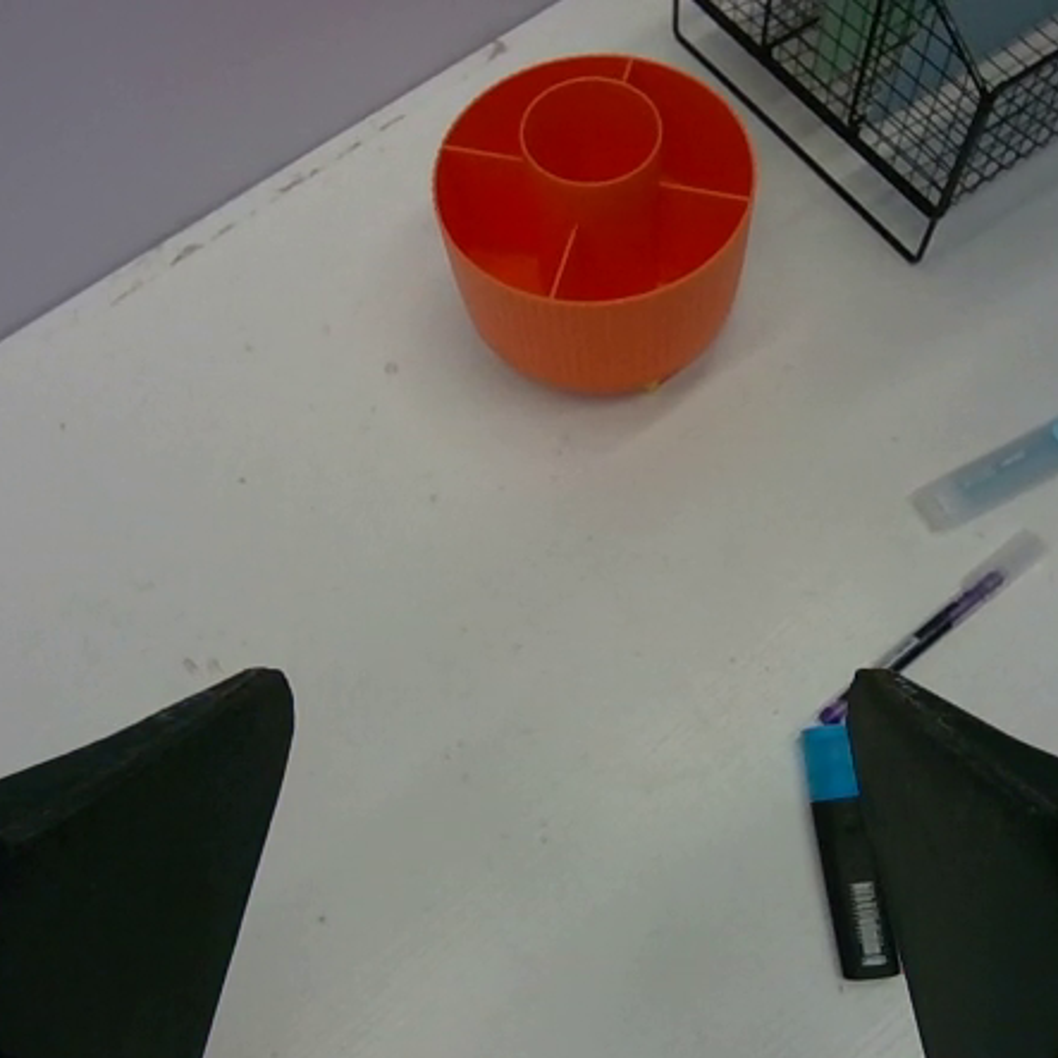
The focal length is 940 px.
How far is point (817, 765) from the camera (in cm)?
40.7
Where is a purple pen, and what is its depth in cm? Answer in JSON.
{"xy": [1001, 571], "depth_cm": 44.5}
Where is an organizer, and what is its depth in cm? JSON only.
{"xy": [942, 89], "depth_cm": 54.8}
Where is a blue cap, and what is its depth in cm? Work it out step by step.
Position in the image: (825, 746)
Endpoints: (825, 727), (835, 798)
Apparent size = √((835 - 825)² + (798 - 727)²) = 72 px
Physical size ≈ 3.1 cm
Depth = focal length × physical size / apparent size = 940 × 3.1 / 72 = 40.5 cm
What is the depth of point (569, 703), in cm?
43.3
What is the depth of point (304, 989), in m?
0.39
